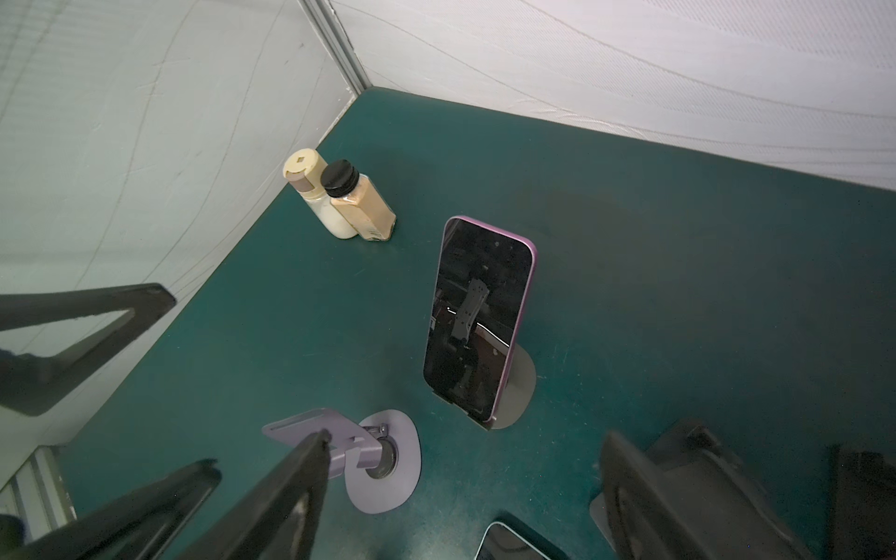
(1) Should a centred tool travel away from or towards the left side of the frame to grab the white bottle @ <303, 168>?
Solution: towards
(2) If the camera were pointing due south, would the white bottle @ <303, 168> be west or east of the purple-edged phone?
Solution: east
(3) Which would a lidar pulse from the camera bounce back from sooner: the white bottle @ <303, 168> or the purple-edged phone?
Solution: the purple-edged phone
(4) Does the purple-edged phone fail to be nearer the lens than the white bottle @ <303, 168>?
Solution: no
